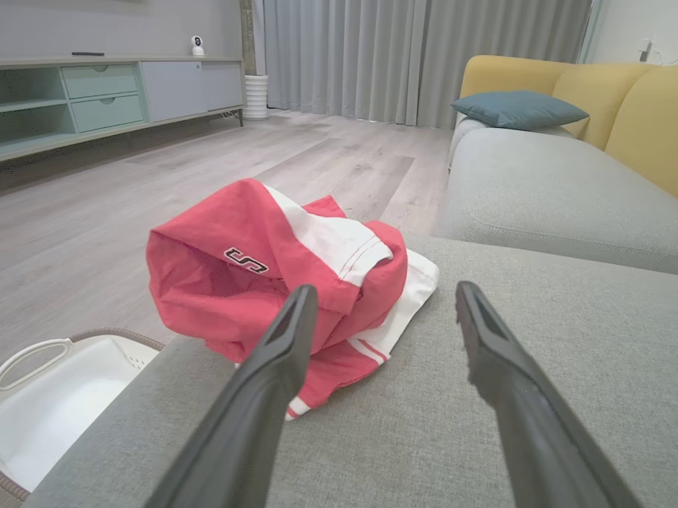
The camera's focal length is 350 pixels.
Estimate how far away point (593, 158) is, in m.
1.121
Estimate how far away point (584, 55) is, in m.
2.990
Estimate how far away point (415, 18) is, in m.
3.274
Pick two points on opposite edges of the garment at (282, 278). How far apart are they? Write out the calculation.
True size ≈ 17.3 cm
Endpoints: (190, 208), (388, 358)
Size in the image = √((388 − 190)² + (358 − 208)²) = 248 px
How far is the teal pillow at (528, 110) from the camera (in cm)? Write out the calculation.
True size ≈ 60.1 cm
Endpoints: (457, 110), (583, 110)
Size in the image = 583 − 457 = 126 px
Depth = focal length × true size / size in the image = 350 × 60.1 / 126 = 166.9 cm
